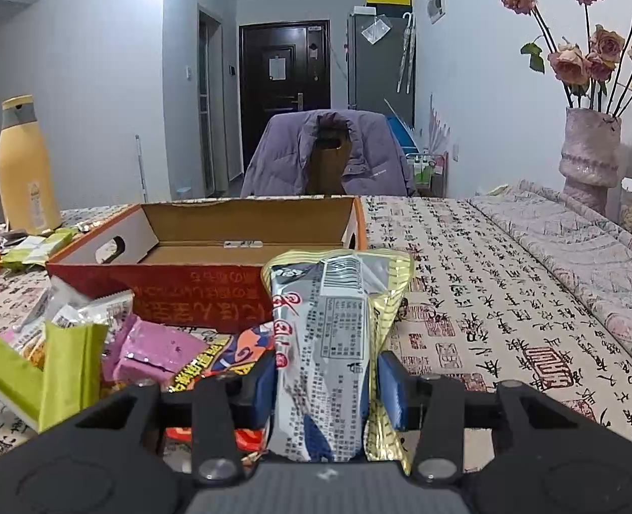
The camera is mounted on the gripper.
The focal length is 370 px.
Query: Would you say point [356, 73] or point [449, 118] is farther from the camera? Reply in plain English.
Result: That's point [356, 73].
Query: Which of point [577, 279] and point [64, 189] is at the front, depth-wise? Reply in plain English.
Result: It's point [577, 279].
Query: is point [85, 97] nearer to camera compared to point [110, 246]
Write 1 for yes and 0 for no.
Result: 0
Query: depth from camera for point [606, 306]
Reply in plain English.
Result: Roughly 0.3 meters.
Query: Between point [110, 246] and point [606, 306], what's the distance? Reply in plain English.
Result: ~0.6 meters
